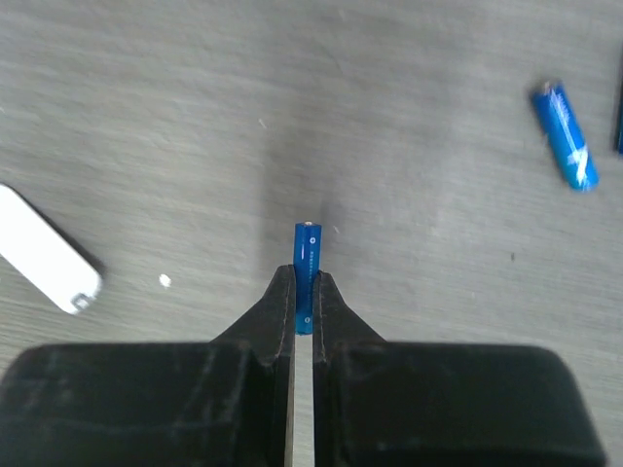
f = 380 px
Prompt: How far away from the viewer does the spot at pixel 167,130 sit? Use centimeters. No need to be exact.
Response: 15 cm

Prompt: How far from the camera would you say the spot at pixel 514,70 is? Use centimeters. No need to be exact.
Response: 14 cm

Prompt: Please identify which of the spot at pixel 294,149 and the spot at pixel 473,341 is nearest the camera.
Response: the spot at pixel 294,149

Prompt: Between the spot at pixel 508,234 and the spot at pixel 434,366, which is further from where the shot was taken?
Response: the spot at pixel 508,234

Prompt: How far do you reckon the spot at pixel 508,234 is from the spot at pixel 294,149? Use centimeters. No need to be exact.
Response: 10 cm

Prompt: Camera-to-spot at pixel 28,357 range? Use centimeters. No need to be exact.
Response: 3 cm

